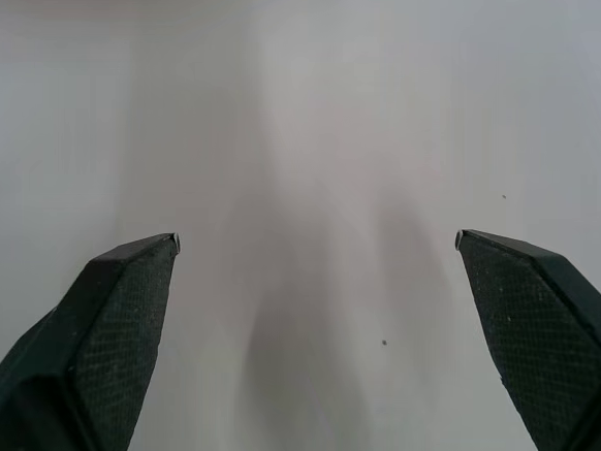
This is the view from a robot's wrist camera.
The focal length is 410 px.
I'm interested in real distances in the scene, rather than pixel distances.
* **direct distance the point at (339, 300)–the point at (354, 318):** 0.3 inches
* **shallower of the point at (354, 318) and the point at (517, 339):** The point at (517, 339)
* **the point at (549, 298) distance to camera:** 2.6 inches
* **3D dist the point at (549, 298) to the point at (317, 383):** 3.0 inches
